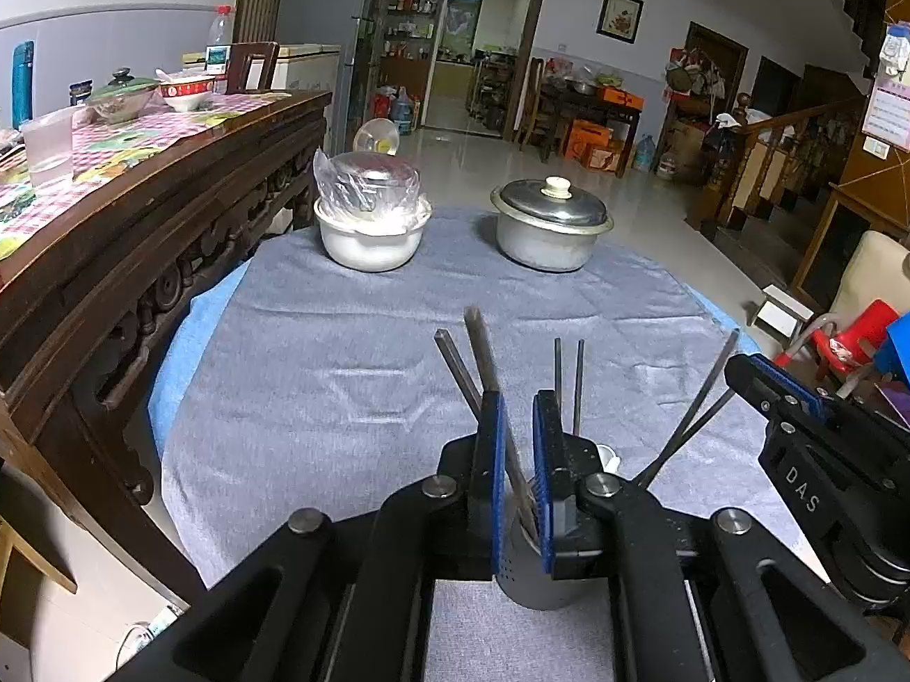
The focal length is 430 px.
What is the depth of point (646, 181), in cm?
440.0
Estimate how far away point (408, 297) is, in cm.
58.2
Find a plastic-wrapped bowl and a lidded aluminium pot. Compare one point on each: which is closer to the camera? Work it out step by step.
Plastic-wrapped bowl: pixel (373, 233), depth ≈ 55.8 cm
Lidded aluminium pot: pixel (550, 226), depth ≈ 66.7 cm
Depths: 55.8 < 66.7
Closer: plastic-wrapped bowl
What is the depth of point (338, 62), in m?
2.224
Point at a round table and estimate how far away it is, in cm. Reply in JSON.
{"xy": [339, 372], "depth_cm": 43.3}
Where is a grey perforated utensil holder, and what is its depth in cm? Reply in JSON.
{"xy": [537, 580], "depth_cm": 23.4}
